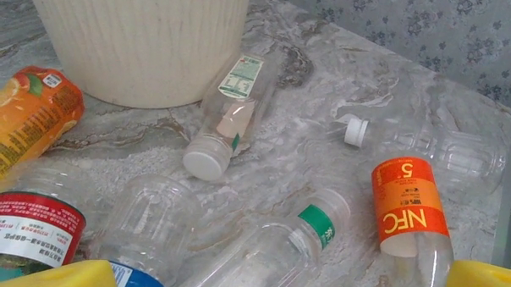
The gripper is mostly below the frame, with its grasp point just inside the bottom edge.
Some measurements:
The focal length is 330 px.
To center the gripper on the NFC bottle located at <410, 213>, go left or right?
Right
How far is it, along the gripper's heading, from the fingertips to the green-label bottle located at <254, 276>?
0.093 m
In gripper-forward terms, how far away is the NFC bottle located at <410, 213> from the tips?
0.160 m
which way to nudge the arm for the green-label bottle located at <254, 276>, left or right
Left
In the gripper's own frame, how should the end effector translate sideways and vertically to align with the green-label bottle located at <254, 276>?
Left by 0.016 m, down by 0.094 m
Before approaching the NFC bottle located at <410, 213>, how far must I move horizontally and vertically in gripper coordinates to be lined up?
Right by 0.110 m, down by 0.092 m
